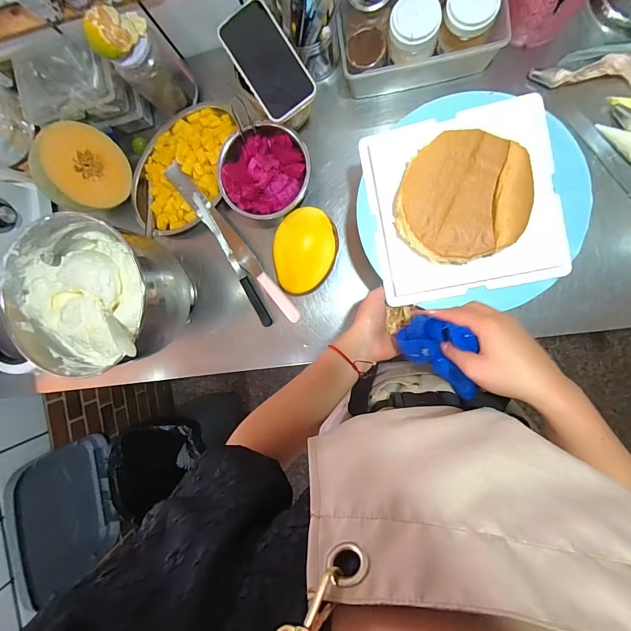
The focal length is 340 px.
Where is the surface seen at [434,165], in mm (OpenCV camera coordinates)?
(142, -179, 406)

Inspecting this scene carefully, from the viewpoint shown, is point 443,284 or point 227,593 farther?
point 443,284

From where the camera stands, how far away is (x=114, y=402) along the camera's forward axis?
3.852 feet

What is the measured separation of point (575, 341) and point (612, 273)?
0.863 m

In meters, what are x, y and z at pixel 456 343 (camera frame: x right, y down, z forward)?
(0.156, 0.031, 0.378)

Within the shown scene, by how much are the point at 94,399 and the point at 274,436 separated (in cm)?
98.8

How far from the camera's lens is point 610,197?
1.818 feet

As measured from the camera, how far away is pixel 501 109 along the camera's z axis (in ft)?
1.474

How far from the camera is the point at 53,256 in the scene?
552mm

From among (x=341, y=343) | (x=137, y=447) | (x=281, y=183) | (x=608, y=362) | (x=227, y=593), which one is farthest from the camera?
(x=608, y=362)

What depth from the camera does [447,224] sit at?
1.338 ft

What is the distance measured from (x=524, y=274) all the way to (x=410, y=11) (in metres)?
0.395

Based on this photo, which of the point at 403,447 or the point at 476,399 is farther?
the point at 476,399

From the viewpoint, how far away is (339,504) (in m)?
0.207

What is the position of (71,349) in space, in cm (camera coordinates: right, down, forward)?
(-38.9, 5.4, 54.3)

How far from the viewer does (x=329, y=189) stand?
0.634 m

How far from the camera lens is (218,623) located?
160 millimetres

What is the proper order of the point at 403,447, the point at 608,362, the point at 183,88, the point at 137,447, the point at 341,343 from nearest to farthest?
the point at 403,447
the point at 341,343
the point at 183,88
the point at 137,447
the point at 608,362

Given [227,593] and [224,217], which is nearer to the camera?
[227,593]

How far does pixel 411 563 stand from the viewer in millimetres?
170

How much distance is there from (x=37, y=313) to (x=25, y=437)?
548 millimetres

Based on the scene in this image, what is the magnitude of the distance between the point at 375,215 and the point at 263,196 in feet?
0.645

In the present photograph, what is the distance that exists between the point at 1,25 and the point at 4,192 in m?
0.270
